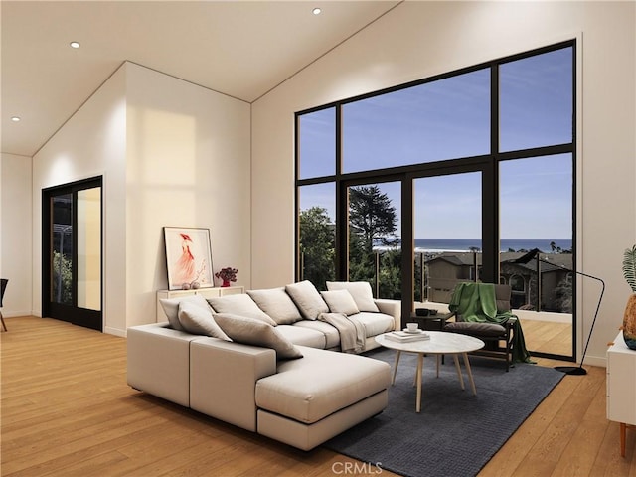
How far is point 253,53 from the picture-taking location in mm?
6625

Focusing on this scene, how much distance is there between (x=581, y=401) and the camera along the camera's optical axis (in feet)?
12.0

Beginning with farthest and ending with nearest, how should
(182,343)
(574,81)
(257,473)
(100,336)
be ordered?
(100,336) > (574,81) > (182,343) > (257,473)

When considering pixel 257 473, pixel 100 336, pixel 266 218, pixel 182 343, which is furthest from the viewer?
pixel 266 218

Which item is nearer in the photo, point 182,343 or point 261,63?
point 182,343

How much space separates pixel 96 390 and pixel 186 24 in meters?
4.27

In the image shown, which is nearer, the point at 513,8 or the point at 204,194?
the point at 513,8

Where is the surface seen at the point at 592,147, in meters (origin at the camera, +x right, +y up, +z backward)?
(2.78, 0.92, -4.80)

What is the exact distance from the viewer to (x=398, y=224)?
6.44m

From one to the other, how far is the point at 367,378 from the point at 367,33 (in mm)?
5187

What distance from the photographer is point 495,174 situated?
18.1ft

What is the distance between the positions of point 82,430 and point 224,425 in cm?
91

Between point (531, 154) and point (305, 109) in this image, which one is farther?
point (305, 109)

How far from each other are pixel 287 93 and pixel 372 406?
18.7ft

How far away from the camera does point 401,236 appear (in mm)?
6355

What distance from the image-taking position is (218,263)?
7.50 m

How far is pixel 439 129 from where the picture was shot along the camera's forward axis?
20.0ft

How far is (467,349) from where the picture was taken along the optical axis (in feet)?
11.8

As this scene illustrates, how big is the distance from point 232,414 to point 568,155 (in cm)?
429

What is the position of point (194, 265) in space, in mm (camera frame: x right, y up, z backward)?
(-1825, -403, -6996)

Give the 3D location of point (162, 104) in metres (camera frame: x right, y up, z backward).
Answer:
(-2.21, 1.90, -6.74)

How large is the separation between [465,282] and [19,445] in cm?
459

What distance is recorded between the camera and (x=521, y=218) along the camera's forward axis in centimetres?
534
